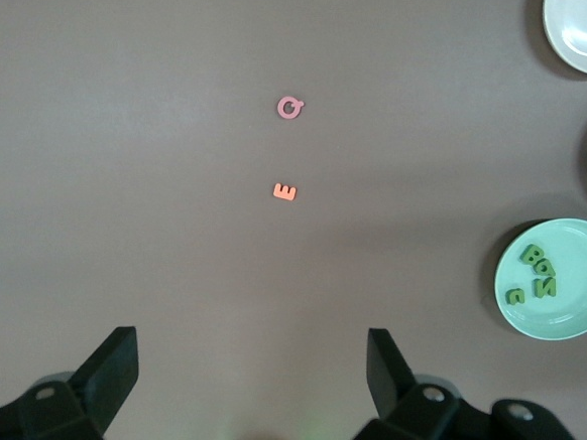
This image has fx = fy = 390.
Measured from the fingertips in the gripper frame, the orange letter seen at (285, 191) lies 2.4 cm to the right, 4.0 cm up and 44.3 cm forward.
